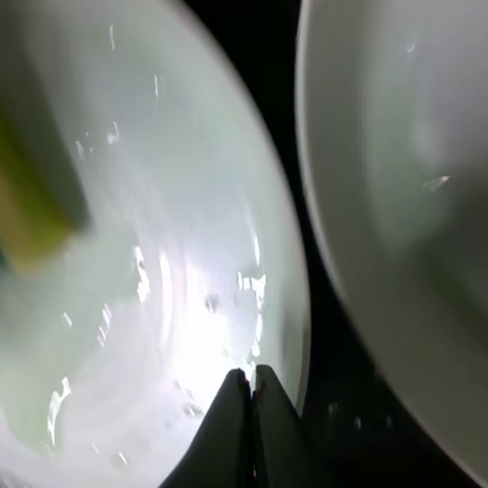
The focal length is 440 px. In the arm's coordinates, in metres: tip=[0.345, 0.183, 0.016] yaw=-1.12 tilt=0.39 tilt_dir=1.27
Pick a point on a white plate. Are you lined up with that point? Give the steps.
White plate: pixel (166, 304)
Where the gripper would land: (262, 361)
Offset right in the picture ≈ -0.028 m
Offset up in the picture ≈ 0.014 m
Picture right, in the arm's axes = (cos(yaw), sin(yaw)) = (cos(-1.12), sin(-1.12)) = (0.436, -0.900)
Picture up, in the arm's axes = (-sin(yaw), cos(yaw)) = (0.900, 0.436)
Move = offset right × picture right + offset up × picture up = -0.028 × (0.436, -0.900) + 0.014 × (0.900, 0.436) = (0.000, 0.031) m
Target = tip + move = (0.345, 0.183) + (0.000, 0.031) = (0.345, 0.214) m
Distance to move = √(0.000² + 0.031²) = 0.031 m
Lined up (within 0.02 m)? 0.031 ≥ 0.02, so no
